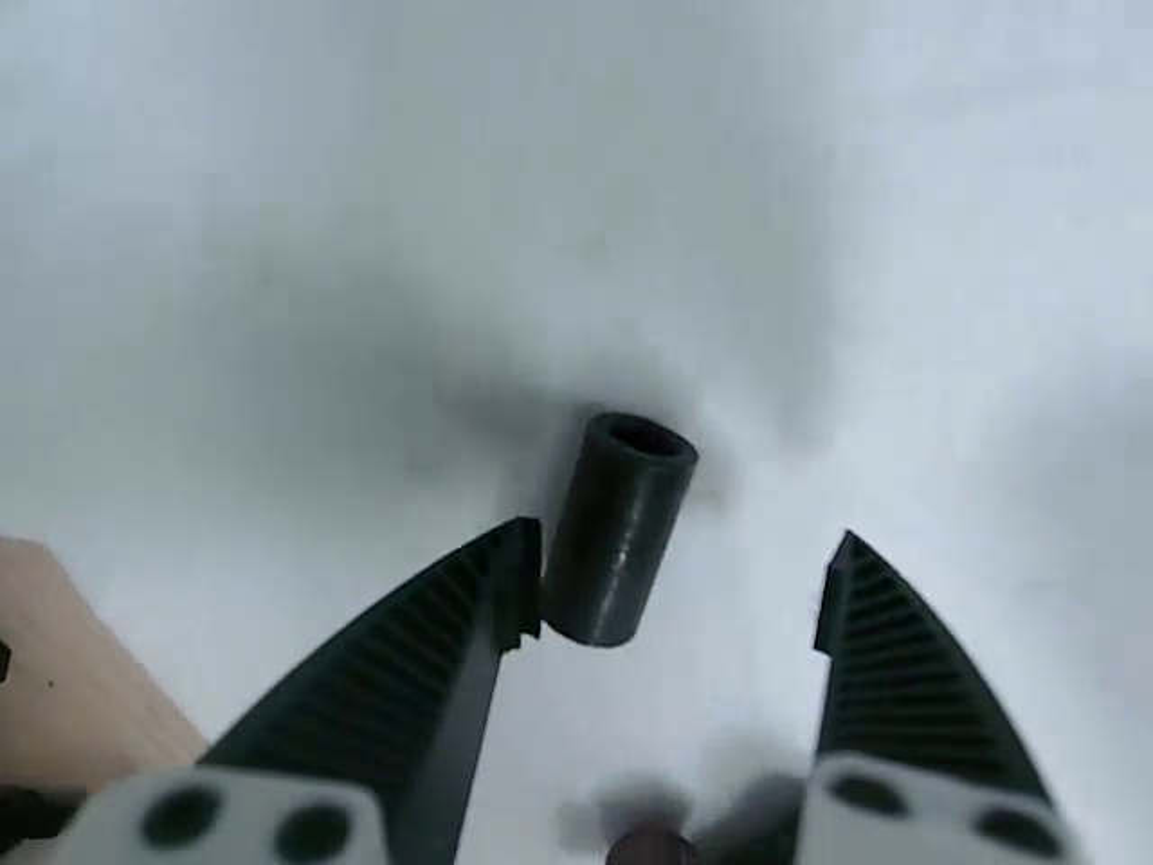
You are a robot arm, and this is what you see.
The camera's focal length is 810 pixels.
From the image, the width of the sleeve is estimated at 1.7 centimetres.
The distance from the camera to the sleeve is 11.8 centimetres.
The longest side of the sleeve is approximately 3.6 centimetres.
